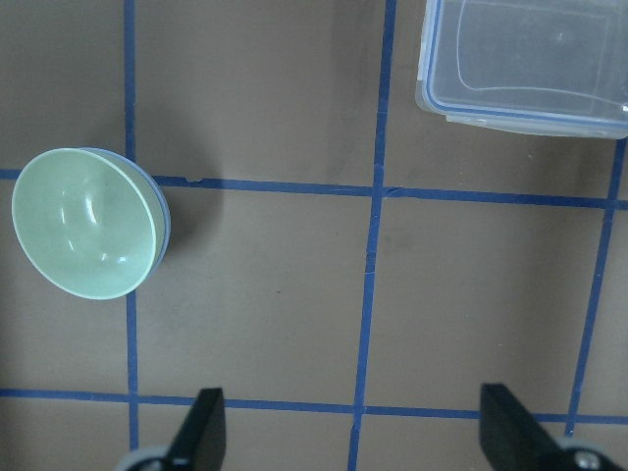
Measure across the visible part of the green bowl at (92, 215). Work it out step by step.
True size ≈ 13.4 cm
Edges: (14, 223), (169, 223)
Size in pixels = 169 − 14 = 155 px
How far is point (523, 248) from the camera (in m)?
0.463
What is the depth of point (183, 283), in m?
0.470
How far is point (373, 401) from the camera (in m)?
0.490
